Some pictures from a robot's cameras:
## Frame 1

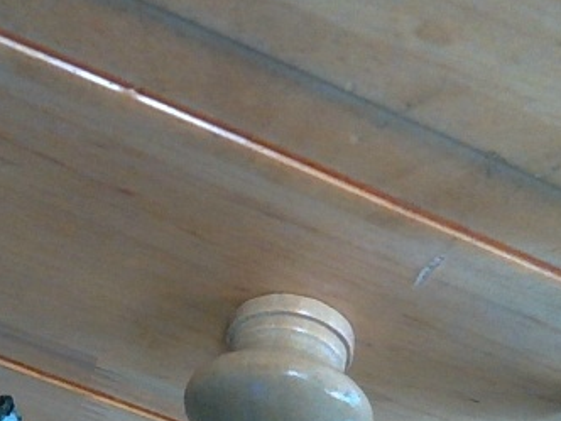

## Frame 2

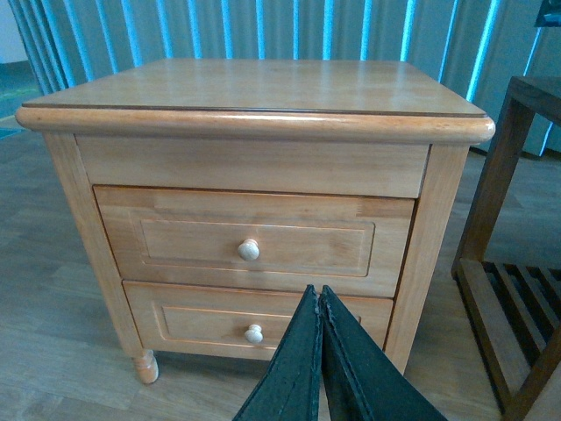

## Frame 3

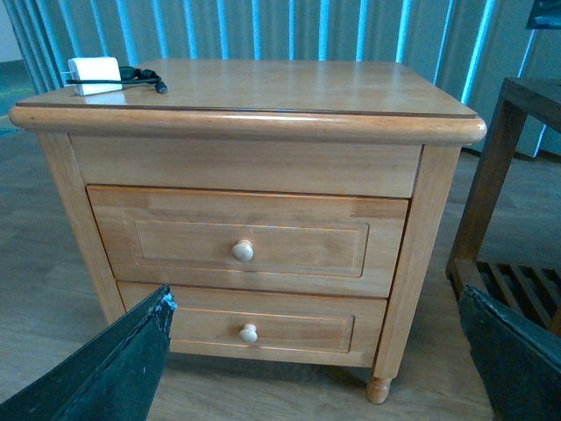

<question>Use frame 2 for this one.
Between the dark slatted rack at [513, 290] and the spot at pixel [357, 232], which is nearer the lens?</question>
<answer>The spot at pixel [357, 232]</answer>
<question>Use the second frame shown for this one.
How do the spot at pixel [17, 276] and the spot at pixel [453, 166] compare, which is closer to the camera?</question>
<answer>The spot at pixel [453, 166]</answer>
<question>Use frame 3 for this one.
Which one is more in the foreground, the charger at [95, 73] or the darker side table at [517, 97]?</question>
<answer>The charger</answer>
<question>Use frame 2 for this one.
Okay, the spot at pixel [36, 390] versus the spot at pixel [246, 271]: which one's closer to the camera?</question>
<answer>The spot at pixel [246, 271]</answer>
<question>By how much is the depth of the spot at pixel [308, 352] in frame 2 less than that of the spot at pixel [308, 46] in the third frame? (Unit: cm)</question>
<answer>140.1 cm</answer>
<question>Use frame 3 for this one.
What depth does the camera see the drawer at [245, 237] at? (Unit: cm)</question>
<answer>42.0 cm</answer>
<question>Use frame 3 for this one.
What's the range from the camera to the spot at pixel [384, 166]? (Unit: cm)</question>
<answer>35.5 cm</answer>
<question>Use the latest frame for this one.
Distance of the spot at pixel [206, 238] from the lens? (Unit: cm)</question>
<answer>42.7 cm</answer>
